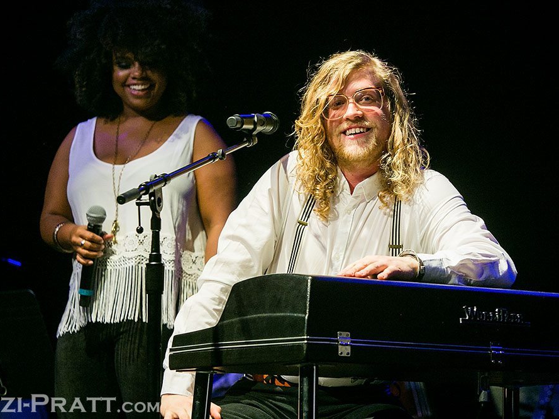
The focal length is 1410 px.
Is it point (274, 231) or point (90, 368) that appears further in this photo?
point (90, 368)

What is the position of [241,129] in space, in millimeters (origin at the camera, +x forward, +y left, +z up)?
(4882, 133, 280)

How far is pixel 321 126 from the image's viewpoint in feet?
17.1

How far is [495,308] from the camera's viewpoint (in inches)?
128

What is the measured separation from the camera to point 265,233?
15.6 feet

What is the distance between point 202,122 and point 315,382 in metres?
4.04

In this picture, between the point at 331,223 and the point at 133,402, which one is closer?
the point at 331,223

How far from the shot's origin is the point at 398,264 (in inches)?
141

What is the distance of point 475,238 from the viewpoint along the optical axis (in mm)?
4164

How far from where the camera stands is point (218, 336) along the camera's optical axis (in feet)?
11.0

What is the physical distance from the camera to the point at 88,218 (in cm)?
611

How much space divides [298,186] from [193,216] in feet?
5.51

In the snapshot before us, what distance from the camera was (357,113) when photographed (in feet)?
16.5

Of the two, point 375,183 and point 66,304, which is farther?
point 66,304

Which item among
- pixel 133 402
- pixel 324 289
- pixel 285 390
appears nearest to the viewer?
pixel 324 289

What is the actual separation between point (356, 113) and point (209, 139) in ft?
6.13

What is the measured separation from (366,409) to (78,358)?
7.79 ft

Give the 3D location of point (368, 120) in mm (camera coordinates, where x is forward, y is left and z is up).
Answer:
(5029, -317, 317)

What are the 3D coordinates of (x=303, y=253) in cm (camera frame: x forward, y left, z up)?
(473, -8, -15)

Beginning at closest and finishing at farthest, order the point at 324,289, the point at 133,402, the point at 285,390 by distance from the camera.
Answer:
1. the point at 324,289
2. the point at 285,390
3. the point at 133,402

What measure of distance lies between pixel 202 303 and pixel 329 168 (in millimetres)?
881

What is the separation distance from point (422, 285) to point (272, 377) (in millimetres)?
1352

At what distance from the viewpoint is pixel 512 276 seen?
4098 millimetres
